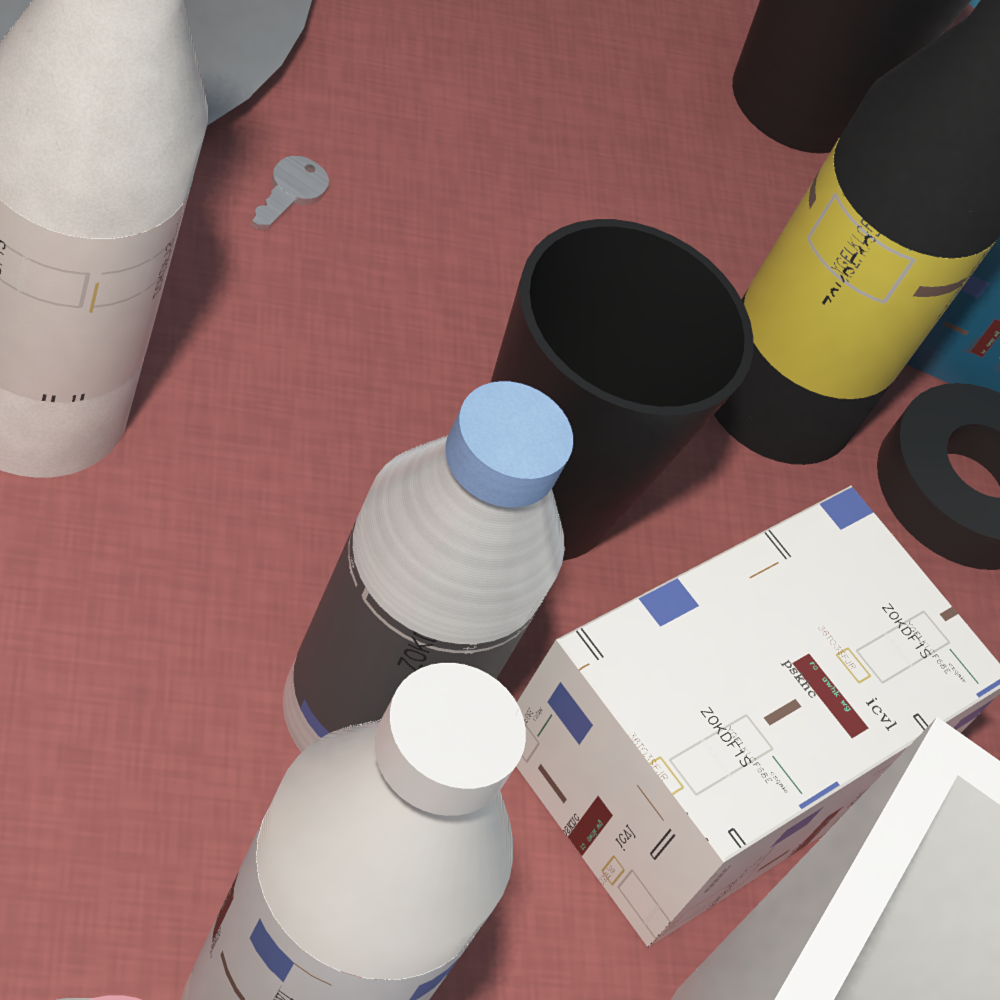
The picture puts the box at (744, 708) at a depth of 24.5 inches.
The picture puts the cup at (629, 347) at a depth of 27.5 inches.
The picture puts the key at (291, 189) at a depth of 30.0 inches.
The picture puts pixel (278, 881) at a depth of 19.2 inches.
The picture puts the bottle at (437, 562) at a depth of 21.9 inches.
The picture puts pixel (994, 582) at a depth of 30.0 inches.
